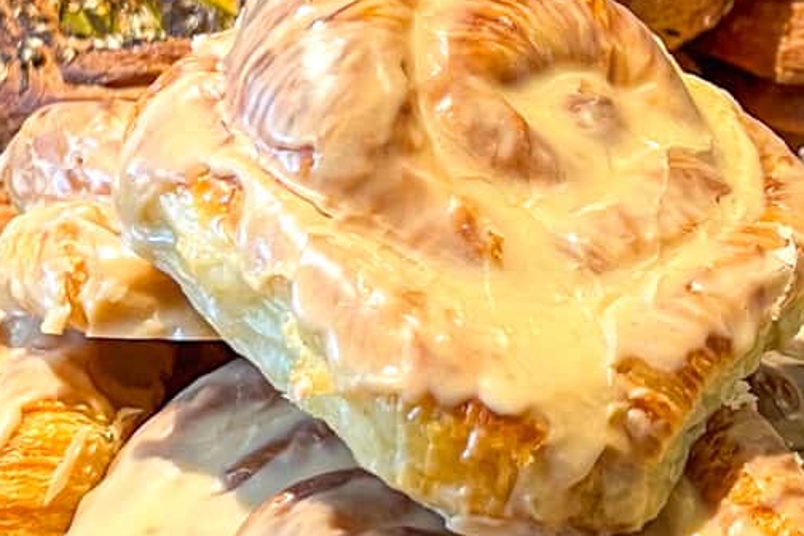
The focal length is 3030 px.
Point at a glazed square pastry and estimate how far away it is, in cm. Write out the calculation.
Location: (476, 220)
Opposite edges: (189, 55), (744, 374)
Apparent span = sqrt((744 - 189)**2 + (374 - 55)**2) = 640 px
Actual span ~ 11.6 cm
Distance from the camera = focal length * actual span / apparent span = 3030 * 11.6 / 640 = 54.9 cm
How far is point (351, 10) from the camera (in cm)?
56.3
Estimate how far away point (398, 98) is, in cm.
55.2
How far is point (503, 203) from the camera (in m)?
0.554
